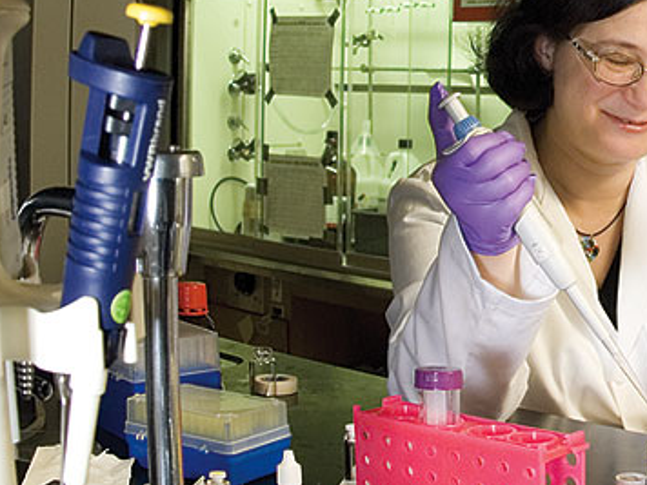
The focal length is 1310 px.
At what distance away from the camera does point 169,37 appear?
4644mm

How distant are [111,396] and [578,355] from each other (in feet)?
2.89

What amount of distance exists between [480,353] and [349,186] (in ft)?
7.84

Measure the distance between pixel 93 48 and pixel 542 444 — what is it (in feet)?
2.08

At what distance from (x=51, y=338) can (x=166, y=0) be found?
409cm

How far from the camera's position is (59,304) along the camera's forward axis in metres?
0.70

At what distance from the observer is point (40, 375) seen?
1.76 m

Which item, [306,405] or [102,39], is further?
[306,405]

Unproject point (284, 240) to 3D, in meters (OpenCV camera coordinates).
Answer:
(-0.13, -0.01, 4.44)

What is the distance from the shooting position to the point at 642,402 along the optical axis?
7.10 feet

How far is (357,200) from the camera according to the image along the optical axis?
427 centimetres

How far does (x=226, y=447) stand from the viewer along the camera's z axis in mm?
1393

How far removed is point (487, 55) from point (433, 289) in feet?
2.17

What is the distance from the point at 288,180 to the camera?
4.45 metres

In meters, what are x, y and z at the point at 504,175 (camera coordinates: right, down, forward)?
(0.22, -0.08, 1.59)

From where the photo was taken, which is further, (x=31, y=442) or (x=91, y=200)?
(x=31, y=442)

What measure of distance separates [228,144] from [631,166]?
2657mm

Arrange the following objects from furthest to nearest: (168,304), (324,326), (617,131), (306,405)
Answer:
(324,326), (617,131), (306,405), (168,304)

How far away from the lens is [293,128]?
4.51 meters

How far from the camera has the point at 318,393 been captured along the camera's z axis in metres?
1.83

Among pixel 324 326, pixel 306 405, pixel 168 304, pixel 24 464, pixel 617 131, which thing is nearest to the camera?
pixel 168 304

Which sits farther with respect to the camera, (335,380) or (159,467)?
(335,380)

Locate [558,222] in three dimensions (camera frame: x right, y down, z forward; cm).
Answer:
(38, -3, 218)
